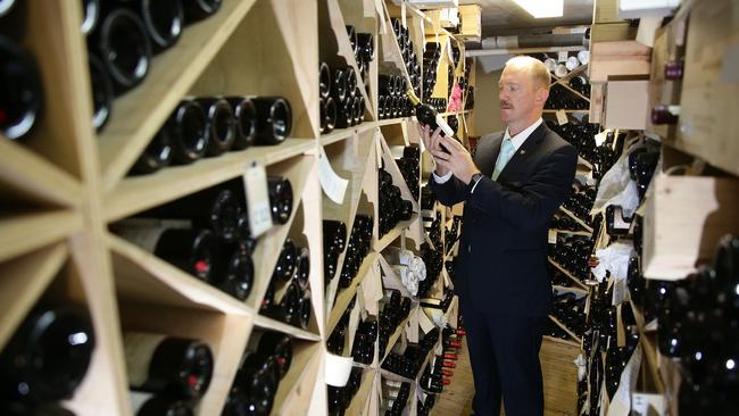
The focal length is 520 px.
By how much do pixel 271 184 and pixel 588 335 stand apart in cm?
287

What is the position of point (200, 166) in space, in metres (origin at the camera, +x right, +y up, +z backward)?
(-0.29, 0.07, -0.89)

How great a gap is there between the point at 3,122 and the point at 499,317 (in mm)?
2048

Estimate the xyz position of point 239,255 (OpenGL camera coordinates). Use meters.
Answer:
(-0.26, -0.09, -1.03)

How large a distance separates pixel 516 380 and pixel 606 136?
1430 mm

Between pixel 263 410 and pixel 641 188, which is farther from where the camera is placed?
pixel 641 188

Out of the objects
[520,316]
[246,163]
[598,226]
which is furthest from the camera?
[598,226]

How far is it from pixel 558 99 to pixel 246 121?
4.13 m

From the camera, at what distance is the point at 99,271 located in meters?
0.62

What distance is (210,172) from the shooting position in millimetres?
867

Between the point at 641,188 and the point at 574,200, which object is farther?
the point at 574,200

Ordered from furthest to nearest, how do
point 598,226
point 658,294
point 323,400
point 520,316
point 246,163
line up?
point 598,226
point 520,316
point 323,400
point 658,294
point 246,163

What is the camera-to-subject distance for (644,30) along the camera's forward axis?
4.80 feet

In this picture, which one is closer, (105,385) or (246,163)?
(105,385)

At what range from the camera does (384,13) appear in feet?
6.82

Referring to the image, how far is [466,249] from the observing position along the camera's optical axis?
2348 millimetres

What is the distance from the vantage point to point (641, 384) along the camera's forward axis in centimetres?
140

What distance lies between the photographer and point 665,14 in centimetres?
123

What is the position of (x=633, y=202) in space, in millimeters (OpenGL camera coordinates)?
(858, 17, -1680)

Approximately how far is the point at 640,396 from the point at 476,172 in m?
1.08

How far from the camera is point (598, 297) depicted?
3.06 m

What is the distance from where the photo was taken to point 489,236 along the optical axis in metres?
2.23

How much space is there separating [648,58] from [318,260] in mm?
1138
